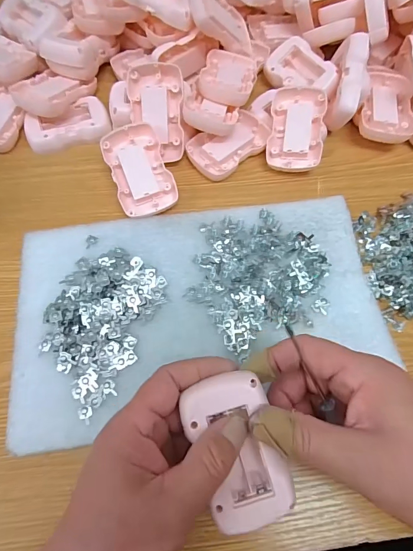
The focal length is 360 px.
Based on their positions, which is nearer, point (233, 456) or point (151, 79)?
point (233, 456)

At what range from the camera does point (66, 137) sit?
37.6 centimetres

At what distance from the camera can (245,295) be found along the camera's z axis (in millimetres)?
307

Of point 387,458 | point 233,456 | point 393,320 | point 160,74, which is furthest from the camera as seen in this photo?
point 160,74

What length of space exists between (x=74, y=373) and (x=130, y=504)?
0.427 feet

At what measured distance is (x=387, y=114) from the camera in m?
0.382

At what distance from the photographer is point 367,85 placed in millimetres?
363

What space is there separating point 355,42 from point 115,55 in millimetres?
265

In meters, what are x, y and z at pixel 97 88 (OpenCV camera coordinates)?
(-0.126, -0.216, 0.416)

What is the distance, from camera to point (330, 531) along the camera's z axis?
252 mm

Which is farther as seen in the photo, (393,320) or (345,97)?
(345,97)

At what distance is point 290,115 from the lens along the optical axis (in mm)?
371

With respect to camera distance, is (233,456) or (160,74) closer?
(233,456)

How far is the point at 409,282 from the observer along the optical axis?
1.037 feet

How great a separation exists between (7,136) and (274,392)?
14.23 inches

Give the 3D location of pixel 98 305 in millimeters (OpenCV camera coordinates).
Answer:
(-90, 25, 300)

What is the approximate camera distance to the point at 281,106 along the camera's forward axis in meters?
0.378

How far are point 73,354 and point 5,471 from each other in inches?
3.67

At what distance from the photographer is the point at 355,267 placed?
12.92 inches

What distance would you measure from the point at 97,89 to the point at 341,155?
0.941 feet

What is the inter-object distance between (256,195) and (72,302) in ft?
0.676

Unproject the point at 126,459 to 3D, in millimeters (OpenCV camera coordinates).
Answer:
(-41, 94, 184)

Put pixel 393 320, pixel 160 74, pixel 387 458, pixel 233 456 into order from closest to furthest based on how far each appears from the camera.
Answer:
pixel 387 458
pixel 233 456
pixel 393 320
pixel 160 74
